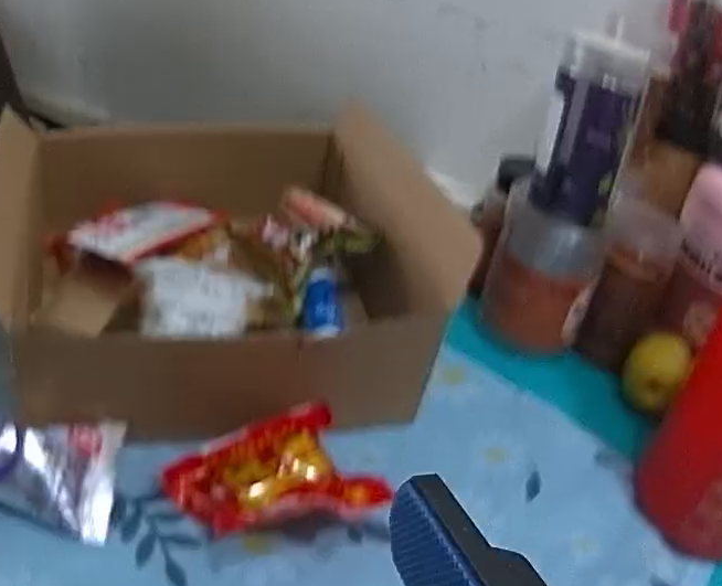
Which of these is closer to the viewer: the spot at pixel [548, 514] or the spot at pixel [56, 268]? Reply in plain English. It looks like the spot at pixel [548, 514] is nearer.
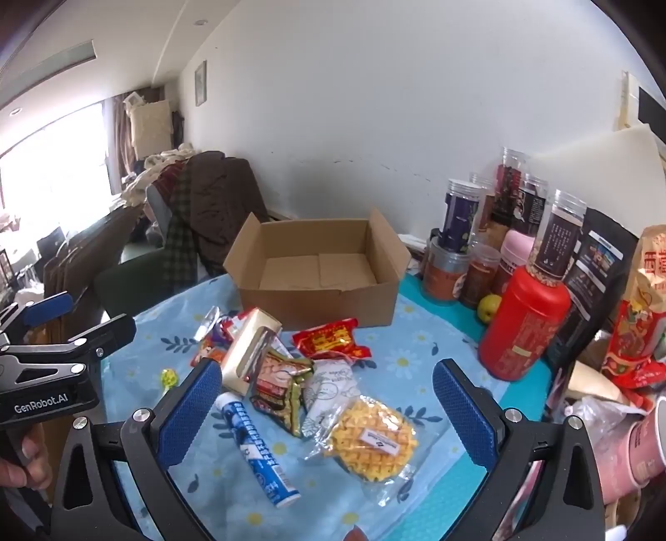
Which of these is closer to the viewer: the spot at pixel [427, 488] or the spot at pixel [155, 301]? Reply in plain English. It looks like the spot at pixel [427, 488] is nearer.
